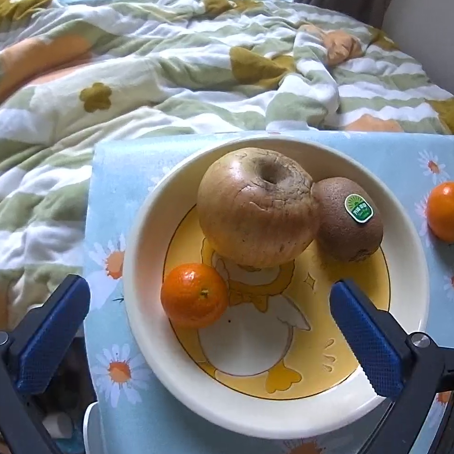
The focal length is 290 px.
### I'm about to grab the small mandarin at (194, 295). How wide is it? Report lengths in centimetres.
3.6

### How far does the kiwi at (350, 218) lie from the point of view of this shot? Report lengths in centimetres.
16.5

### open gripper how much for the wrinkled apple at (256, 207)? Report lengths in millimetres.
66

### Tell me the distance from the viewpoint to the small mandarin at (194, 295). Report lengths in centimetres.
13.9

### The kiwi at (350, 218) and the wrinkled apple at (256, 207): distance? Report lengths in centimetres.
7.3

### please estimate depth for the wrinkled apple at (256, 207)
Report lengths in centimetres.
13.4

